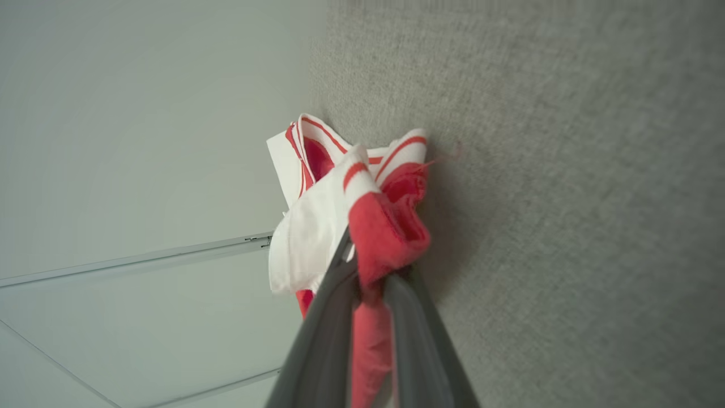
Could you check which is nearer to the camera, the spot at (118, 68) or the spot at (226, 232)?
spot at (118, 68)
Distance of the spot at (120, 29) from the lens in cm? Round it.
44
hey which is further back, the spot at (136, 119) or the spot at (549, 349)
spot at (136, 119)
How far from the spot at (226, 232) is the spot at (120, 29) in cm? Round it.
49
